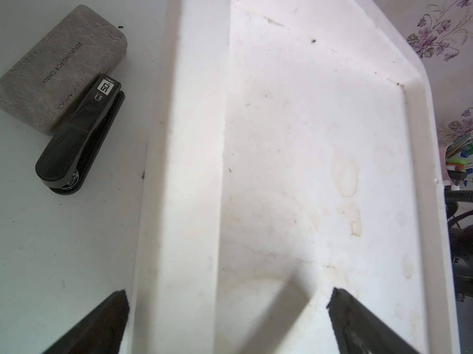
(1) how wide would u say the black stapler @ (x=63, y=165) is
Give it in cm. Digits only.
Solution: 5.3
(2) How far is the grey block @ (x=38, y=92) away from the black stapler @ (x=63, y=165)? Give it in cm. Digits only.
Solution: 9.5
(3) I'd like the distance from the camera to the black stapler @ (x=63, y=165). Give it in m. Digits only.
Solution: 0.221
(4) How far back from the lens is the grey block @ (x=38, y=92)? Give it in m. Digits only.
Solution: 0.241
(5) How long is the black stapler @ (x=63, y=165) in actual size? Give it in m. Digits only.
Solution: 0.147
